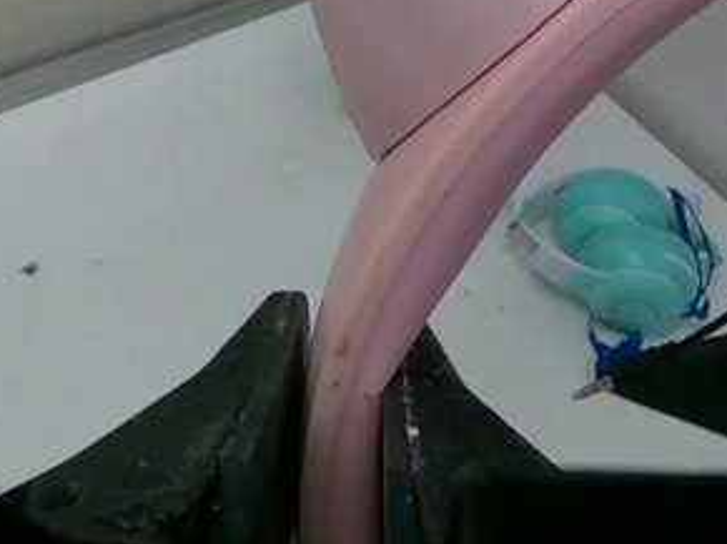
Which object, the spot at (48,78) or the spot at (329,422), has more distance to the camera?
spot at (48,78)
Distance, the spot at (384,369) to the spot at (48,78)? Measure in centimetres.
76.1
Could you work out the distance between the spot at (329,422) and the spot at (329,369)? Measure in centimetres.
0.6
